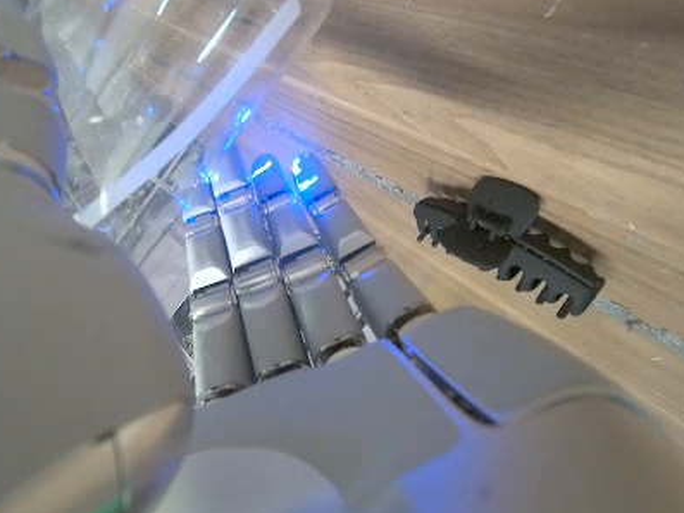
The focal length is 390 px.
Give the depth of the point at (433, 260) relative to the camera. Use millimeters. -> 395mm
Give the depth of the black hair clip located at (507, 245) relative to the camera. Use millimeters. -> 229mm
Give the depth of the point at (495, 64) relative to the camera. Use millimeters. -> 181mm
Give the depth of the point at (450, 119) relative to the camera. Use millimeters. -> 226mm
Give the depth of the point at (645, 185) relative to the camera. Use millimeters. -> 181mm
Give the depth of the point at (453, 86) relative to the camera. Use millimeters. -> 206mm
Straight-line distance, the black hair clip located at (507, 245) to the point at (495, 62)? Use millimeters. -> 88mm
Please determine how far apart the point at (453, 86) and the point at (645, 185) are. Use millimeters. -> 86mm
